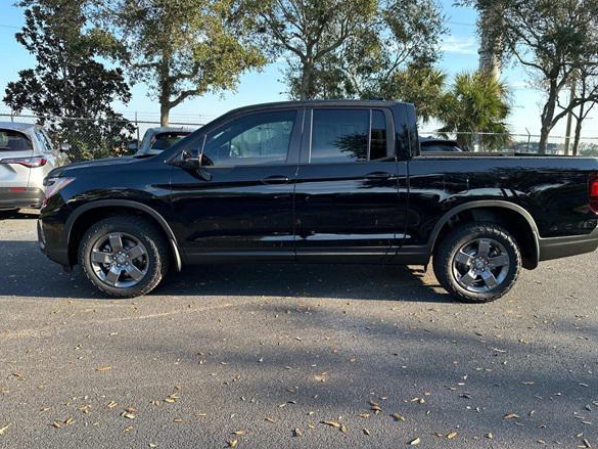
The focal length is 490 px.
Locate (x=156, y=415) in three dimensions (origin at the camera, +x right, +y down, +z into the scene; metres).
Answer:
(-0.85, 1.14, 2.93)

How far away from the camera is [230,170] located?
473 centimetres

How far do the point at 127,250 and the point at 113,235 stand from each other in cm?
19

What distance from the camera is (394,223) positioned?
4.76m

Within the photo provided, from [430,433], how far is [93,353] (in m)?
2.53

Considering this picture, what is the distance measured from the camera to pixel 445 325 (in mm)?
4341

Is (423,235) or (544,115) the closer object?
(423,235)

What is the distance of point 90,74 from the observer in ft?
59.6

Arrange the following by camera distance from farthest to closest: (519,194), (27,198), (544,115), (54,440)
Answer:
(544,115), (27,198), (519,194), (54,440)

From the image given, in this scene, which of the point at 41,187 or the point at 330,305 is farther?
the point at 41,187

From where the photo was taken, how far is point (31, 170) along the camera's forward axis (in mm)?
8307

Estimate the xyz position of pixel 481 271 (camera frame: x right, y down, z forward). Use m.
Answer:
(1.82, 0.47, 4.87)

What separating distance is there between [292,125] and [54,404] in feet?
10.1

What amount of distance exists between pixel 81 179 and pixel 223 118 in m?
1.51

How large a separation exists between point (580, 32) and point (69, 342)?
15052 mm

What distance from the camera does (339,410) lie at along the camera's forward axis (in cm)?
298

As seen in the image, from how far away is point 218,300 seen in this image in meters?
4.98

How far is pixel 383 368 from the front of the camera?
353cm

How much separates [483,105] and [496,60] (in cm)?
184

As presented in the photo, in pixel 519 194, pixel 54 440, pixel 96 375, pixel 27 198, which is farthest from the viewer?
pixel 27 198

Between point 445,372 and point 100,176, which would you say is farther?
point 100,176

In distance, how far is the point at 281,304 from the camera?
4.86 m

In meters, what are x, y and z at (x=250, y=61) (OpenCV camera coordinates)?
(-1.42, -4.83, 14.71)
